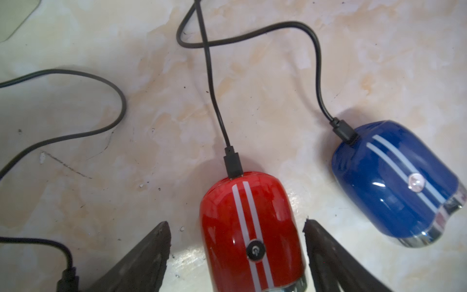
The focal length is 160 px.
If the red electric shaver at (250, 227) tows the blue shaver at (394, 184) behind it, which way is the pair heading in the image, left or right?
Left.
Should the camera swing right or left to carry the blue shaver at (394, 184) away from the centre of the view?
Left.
